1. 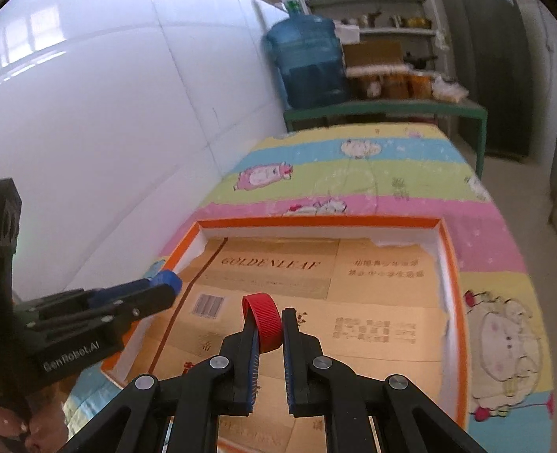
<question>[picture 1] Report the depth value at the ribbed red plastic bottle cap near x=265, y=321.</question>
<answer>9.8 centimetres</answer>
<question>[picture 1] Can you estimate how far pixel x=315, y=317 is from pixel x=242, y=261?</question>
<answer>11.8 centimetres</answer>
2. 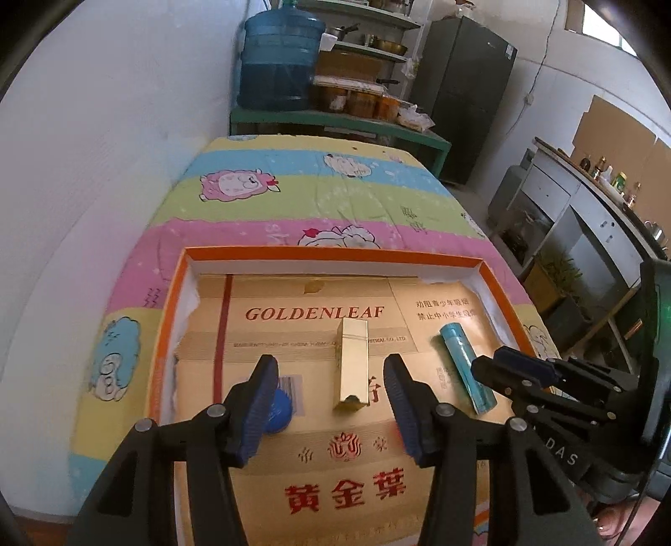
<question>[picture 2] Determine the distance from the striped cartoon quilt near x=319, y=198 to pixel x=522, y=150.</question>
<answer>206.5 centimetres</answer>
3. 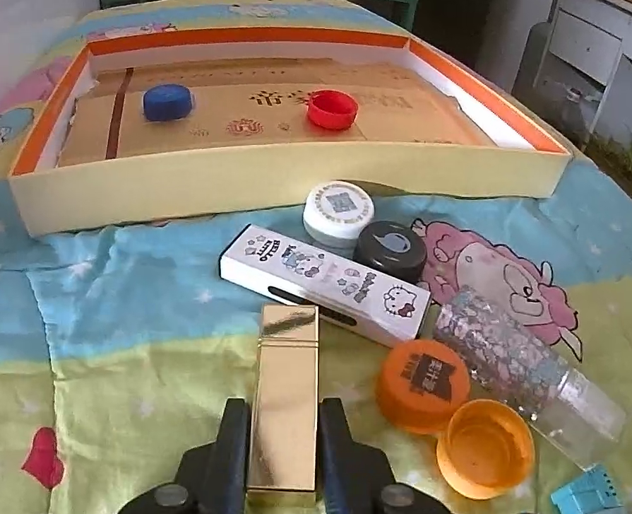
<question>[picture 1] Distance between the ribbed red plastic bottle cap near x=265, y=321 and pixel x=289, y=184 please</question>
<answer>32.9 centimetres</answer>
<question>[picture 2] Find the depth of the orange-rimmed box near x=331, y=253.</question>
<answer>21.8 centimetres</answer>
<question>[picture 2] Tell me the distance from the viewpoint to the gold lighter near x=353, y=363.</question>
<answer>15.9 centimetres</answer>
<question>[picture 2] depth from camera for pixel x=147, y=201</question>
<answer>25.4 centimetres</answer>
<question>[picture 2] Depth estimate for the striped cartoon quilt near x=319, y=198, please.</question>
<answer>33.2 centimetres</answer>
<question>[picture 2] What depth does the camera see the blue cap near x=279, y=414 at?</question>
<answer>13.5 centimetres</answer>
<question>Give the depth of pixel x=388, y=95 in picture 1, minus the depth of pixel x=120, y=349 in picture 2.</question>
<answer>62.9 centimetres</answer>
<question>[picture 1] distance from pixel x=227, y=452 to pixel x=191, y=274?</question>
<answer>20.7 centimetres</answer>
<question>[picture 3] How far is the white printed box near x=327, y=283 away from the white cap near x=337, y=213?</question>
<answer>4.0 centimetres</answer>
